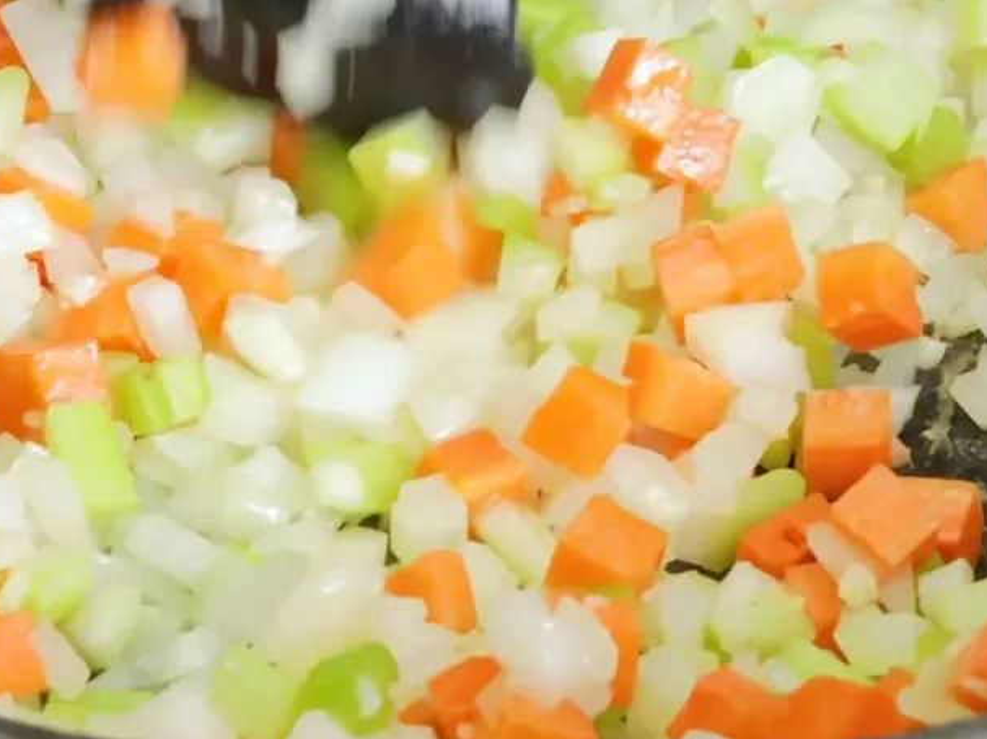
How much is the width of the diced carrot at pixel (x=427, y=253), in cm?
1.2 centimeters
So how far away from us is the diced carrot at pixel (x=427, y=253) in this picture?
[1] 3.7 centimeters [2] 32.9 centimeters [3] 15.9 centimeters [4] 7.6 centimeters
2
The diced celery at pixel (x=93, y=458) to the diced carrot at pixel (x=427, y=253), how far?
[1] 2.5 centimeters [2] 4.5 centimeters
2
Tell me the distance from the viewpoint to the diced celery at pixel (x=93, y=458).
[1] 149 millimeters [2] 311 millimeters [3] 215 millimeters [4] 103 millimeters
2
